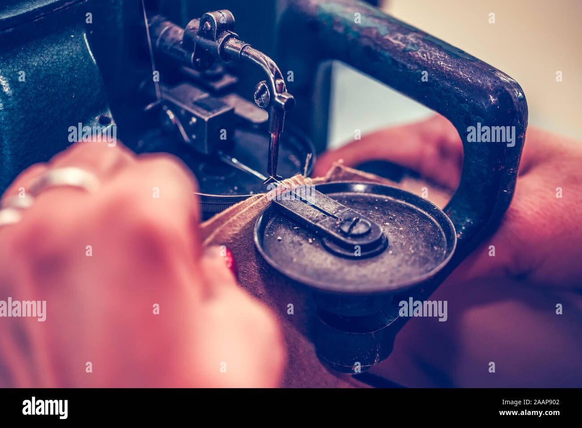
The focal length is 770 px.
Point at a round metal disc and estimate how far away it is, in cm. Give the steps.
Pixel: (362, 274)
Endpoints: (259, 250), (455, 236)
Span in pixels = sqrt((455 - 259)^2 + (250 - 236)^2) = 196 px
True span: about 5.1 cm
Depth = focal length * true span / span in pixels = 770 * 5.1 / 196 = 20.0 cm
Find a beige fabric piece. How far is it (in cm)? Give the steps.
Pixel: (277, 285)
Endpoints: (265, 194), (305, 387)
Span in pixels = sqrt((305 - 265)^2 + (387 - 194)^2) = 197 px
True span: about 5.8 cm
Depth = focal length * true span / span in pixels = 770 * 5.8 / 197 = 22.7 cm
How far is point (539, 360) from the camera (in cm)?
25.5
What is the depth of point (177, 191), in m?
0.17
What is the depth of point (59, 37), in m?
0.23
